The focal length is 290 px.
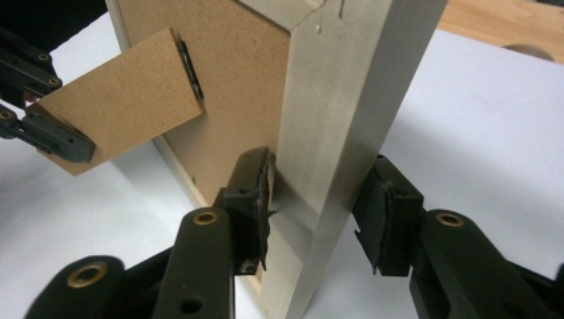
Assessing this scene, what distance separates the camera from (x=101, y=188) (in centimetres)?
28.5

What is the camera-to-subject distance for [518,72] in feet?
0.771

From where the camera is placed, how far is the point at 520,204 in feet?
0.611

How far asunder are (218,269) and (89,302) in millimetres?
22

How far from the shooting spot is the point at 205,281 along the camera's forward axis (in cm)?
5.1

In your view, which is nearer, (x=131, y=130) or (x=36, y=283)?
(x=131, y=130)

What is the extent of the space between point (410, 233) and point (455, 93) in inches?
8.41

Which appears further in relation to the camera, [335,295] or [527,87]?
[527,87]

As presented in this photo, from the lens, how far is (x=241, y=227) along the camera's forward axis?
0.074 m

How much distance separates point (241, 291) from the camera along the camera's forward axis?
0.660 feet

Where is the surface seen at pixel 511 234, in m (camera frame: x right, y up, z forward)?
(0.143, -0.047, 0.179)

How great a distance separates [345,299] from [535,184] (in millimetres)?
147

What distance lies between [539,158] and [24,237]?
17.30 inches

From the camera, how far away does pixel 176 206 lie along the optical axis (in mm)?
252

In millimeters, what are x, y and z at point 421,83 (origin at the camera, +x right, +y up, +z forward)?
(123, 67, 253)

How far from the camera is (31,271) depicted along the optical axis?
0.254m

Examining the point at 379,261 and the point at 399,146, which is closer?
the point at 379,261

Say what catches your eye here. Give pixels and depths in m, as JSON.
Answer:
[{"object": "stand", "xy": [125, 93], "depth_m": 0.176}]
